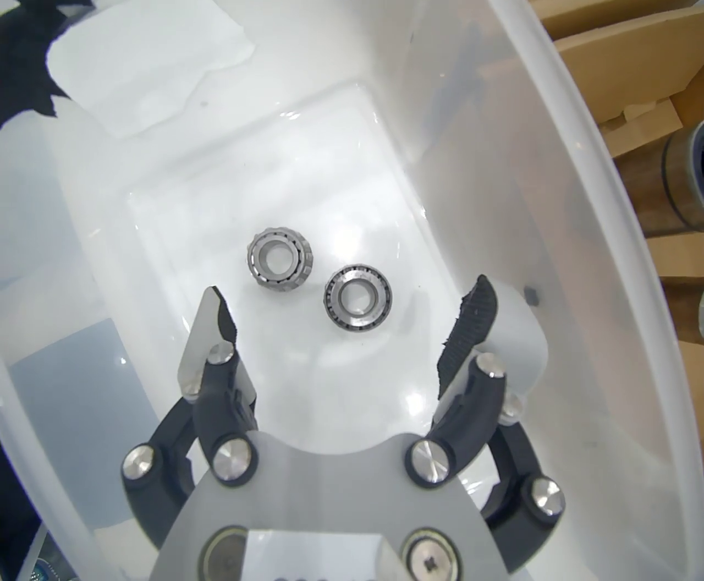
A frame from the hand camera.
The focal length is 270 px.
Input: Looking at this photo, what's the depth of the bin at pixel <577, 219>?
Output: 7.6 cm.
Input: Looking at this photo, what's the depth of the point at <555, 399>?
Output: 12.2 cm.
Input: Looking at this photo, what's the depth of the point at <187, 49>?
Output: 10.1 cm.
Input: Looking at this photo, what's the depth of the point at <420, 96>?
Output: 12.4 cm.
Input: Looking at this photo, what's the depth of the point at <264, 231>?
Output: 15.0 cm.
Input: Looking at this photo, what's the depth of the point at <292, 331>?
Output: 16.3 cm.
